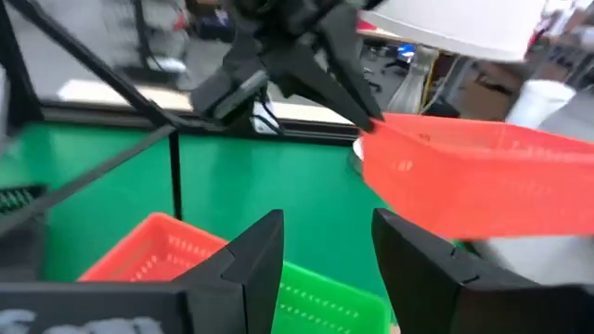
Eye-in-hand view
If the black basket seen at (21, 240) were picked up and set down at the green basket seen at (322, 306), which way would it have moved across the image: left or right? right
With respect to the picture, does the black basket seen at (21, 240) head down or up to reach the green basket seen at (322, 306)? down
